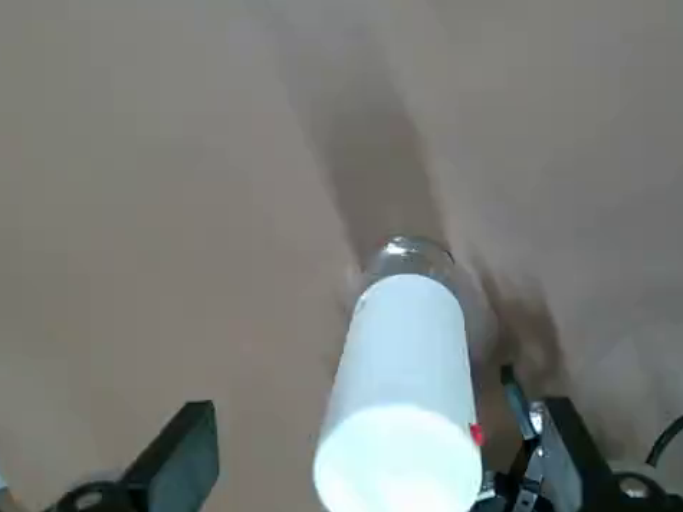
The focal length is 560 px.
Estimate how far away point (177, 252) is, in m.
0.354
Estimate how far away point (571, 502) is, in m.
0.110
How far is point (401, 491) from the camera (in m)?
0.189
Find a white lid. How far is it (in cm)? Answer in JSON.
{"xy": [399, 471], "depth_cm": 18.7}
